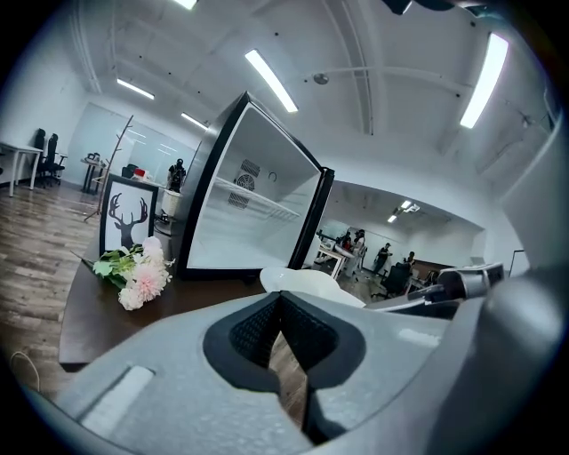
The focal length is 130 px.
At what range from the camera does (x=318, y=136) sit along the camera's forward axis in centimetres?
283.7

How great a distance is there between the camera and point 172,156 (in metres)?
3.052

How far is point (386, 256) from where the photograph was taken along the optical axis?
3.963 metres

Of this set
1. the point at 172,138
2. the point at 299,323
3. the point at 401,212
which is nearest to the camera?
the point at 299,323

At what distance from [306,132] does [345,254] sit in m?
3.037

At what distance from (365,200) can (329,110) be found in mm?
3297

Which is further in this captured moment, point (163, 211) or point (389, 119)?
point (389, 119)

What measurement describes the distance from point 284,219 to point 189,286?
434 mm

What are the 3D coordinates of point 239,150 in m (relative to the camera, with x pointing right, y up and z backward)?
(-0.163, 0.292, -0.468)

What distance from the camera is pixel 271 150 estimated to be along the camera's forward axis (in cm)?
44.3

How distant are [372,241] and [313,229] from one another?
16.152 feet

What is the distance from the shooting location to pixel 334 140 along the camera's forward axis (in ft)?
8.713

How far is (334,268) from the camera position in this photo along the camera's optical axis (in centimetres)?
224.3

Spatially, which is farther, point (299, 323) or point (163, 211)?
point (163, 211)

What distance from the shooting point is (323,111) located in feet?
7.585

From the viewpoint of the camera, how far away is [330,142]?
106.49 inches

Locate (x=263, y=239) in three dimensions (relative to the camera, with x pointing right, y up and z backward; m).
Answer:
(-0.089, -0.067, -0.649)

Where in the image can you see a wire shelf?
[247, 194]
